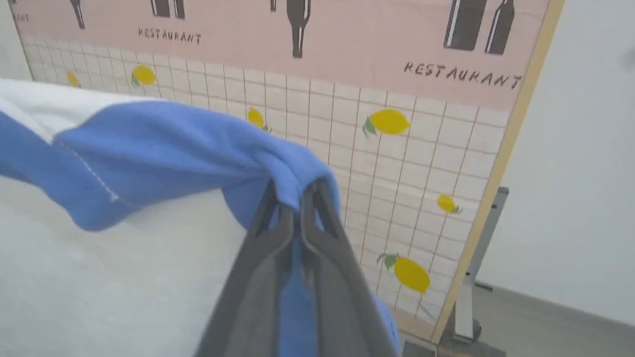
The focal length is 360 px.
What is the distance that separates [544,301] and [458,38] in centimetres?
79.2

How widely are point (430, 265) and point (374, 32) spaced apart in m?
0.512

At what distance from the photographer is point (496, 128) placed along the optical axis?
622mm

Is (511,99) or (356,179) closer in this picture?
(511,99)

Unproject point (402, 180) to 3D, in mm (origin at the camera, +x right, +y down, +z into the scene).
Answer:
(168, 3, 732)

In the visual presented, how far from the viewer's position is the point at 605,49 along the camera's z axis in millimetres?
657

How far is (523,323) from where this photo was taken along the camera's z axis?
97.5 cm

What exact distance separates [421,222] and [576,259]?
0.433 meters

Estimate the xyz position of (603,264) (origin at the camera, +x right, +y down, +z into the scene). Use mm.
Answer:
(662, 198, 897)

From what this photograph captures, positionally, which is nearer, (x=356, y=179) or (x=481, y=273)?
(x=356, y=179)

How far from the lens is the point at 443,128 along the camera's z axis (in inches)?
25.58

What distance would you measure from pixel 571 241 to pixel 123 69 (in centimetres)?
113.1

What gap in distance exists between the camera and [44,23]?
81.1cm

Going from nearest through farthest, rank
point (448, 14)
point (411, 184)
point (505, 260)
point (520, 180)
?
1. point (448, 14)
2. point (411, 184)
3. point (520, 180)
4. point (505, 260)

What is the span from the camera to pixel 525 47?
1.777 feet

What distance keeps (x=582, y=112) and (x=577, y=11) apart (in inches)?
7.73

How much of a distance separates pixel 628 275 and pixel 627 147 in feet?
1.124

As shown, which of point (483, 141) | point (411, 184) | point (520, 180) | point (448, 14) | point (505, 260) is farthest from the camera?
point (505, 260)

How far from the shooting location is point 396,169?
0.723 m

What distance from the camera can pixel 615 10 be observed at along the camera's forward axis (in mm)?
620

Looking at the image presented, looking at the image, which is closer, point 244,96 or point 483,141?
point 483,141

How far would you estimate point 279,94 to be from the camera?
2.346 feet

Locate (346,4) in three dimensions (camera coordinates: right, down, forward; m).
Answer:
(0.049, -0.288, 0.581)
